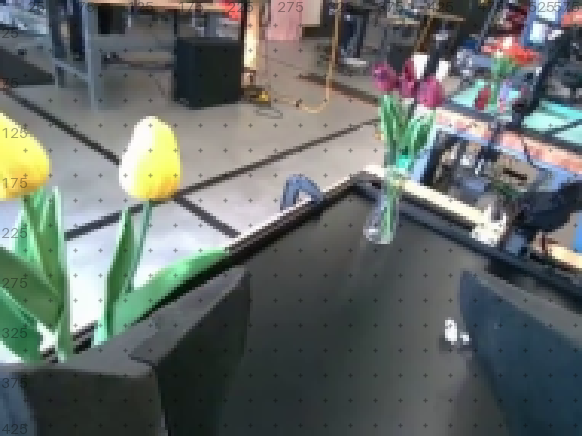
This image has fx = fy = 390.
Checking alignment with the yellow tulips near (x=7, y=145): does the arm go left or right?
Left
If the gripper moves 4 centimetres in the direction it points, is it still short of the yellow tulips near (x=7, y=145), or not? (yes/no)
Yes
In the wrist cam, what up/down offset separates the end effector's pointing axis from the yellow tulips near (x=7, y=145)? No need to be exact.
3 centimetres up
